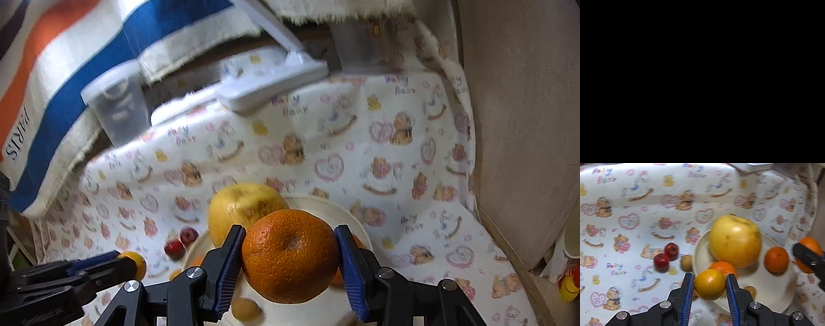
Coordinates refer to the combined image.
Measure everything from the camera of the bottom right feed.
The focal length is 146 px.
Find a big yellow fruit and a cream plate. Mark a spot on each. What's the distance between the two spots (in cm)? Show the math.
Big yellow fruit: pixel (734, 242), depth ≈ 20.6 cm
Cream plate: pixel (777, 294), depth ≈ 22.3 cm
Difference across the image ≈ 12.6 cm
Depth difference = 22.3 - 20.6 = 1.7 cm
Total distance = √(difference across the image² + depth difference²) = √(12.6² + 1.7²) = 12.7 cm
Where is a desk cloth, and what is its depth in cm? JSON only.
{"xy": [614, 214], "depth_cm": 18.9}
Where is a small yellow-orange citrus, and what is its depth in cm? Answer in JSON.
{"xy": [709, 284], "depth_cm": 11.6}
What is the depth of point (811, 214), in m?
0.336
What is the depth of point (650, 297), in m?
0.185
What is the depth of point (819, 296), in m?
0.250
